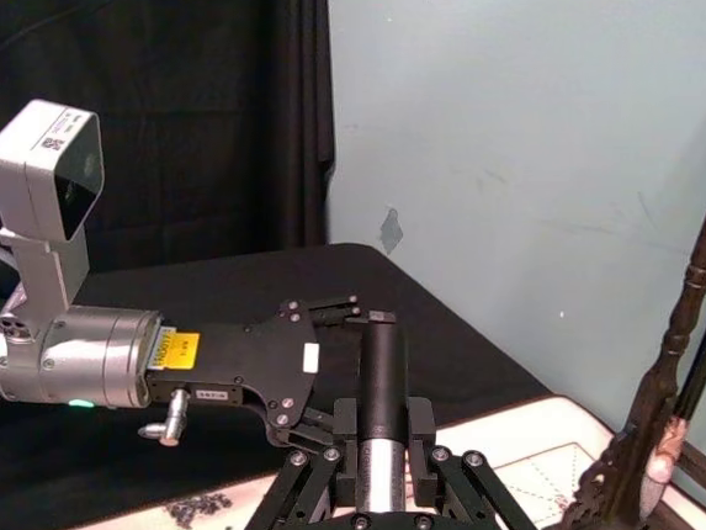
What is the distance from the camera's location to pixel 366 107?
0.759 meters

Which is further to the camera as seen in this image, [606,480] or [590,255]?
[590,255]

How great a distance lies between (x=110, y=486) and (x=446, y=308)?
1.324ft

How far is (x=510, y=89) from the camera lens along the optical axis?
0.480 metres

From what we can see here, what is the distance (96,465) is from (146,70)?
66.5 centimetres

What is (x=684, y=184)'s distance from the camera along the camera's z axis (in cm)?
34.0

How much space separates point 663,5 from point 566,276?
22.5cm

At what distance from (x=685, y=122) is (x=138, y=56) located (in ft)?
2.563

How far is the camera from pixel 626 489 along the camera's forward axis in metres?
0.293

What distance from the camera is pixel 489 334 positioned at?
553 mm

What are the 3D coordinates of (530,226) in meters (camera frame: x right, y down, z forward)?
(0.177, -0.039, 0.480)

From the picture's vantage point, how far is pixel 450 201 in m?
0.595

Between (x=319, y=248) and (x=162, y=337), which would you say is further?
(x=319, y=248)

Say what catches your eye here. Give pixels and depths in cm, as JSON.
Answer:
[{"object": "marker", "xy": [383, 377], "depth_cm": 16.6}]

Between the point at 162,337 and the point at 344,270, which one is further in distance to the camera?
the point at 344,270

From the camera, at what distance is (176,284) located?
63.6 cm

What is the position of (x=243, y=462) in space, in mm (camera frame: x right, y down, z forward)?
(-84, 152, 374)

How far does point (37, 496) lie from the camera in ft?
1.112
